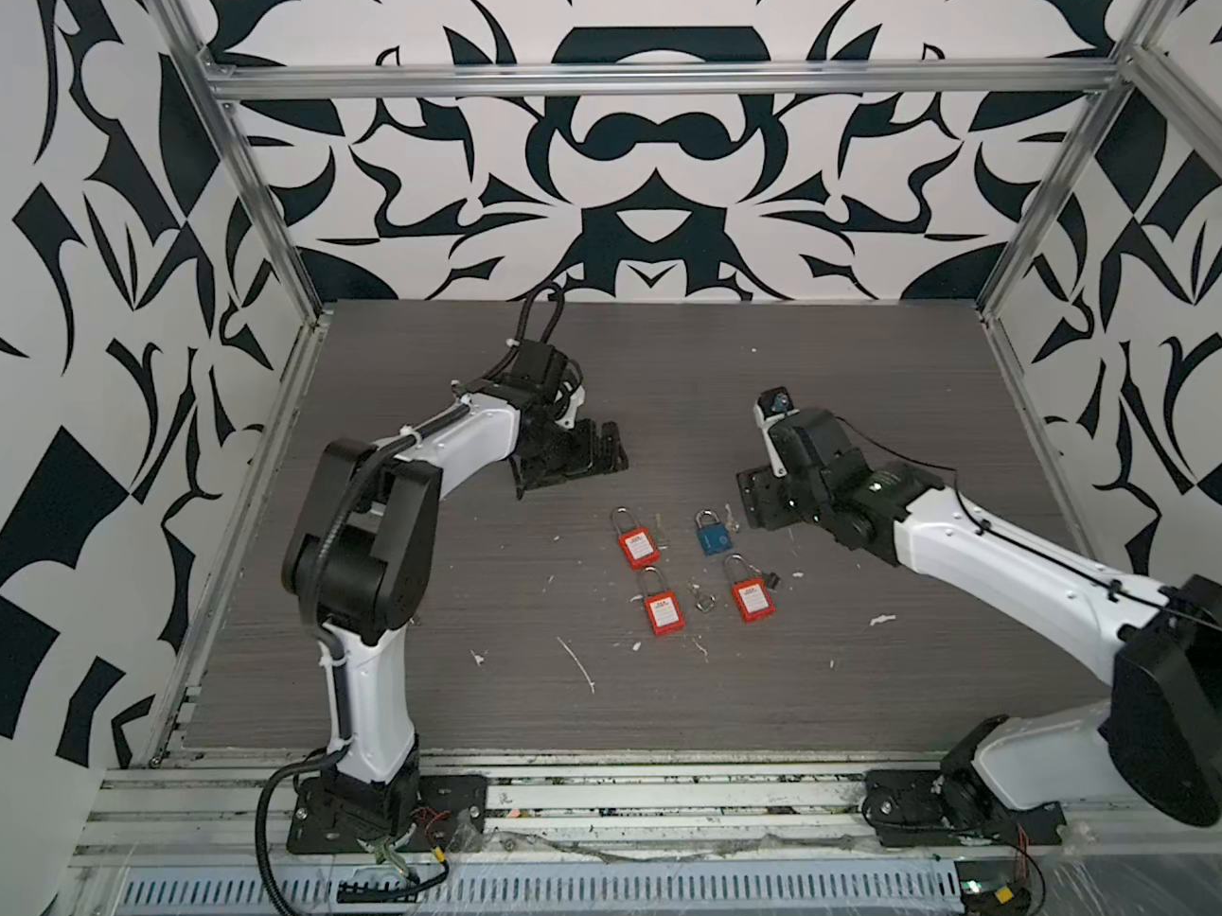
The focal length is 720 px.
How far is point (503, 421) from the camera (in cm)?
71.0
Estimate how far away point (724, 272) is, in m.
1.25
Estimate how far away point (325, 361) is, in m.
1.19
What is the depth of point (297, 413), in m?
1.11
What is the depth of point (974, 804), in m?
0.66
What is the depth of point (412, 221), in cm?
115.7
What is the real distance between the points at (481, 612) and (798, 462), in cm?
45.9
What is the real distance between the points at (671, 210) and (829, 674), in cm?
71.3
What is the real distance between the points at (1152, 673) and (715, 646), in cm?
51.9
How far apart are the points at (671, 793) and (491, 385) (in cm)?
47.9
